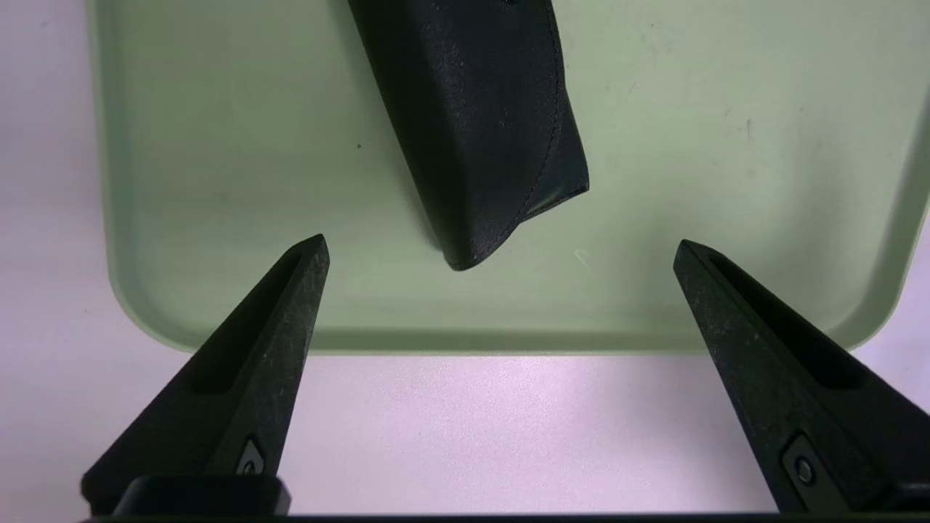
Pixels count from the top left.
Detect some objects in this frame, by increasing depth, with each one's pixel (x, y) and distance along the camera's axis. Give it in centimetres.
1. black leather case: [475, 97]; 15.7 cm
2. green plastic tray: [782, 138]; 23.3 cm

